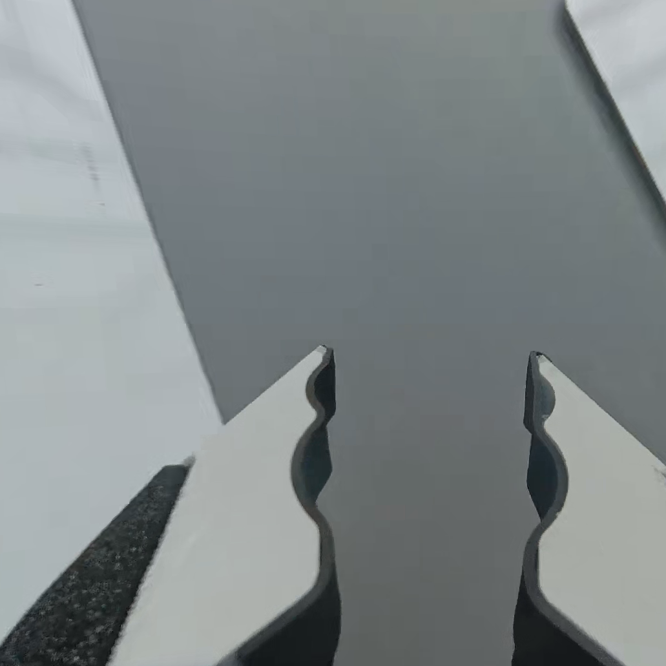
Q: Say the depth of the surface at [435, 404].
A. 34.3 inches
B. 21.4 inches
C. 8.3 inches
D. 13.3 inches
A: C
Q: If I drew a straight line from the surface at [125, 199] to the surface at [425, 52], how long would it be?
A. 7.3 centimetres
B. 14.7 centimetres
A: B
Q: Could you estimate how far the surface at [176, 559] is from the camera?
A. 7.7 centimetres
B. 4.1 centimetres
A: A
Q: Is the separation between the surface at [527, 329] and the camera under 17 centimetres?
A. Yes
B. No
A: B
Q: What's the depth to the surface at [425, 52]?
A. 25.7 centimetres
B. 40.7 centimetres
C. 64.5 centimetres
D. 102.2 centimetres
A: A
